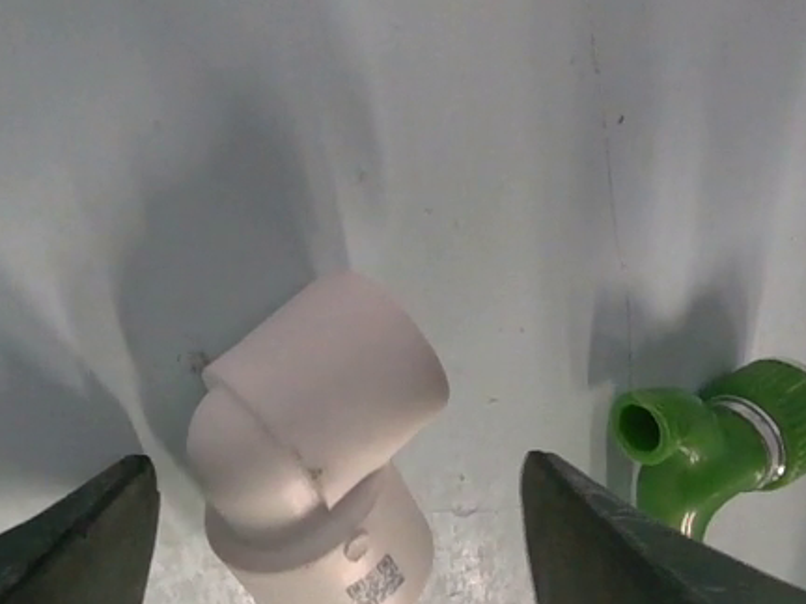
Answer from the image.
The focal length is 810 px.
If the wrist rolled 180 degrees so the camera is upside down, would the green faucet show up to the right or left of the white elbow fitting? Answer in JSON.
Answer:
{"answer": "left"}
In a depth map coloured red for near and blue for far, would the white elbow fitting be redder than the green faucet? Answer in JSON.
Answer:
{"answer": "yes"}
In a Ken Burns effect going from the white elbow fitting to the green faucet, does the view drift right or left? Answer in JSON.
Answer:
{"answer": "right"}
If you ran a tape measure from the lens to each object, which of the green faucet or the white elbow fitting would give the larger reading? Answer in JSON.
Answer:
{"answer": "the green faucet"}
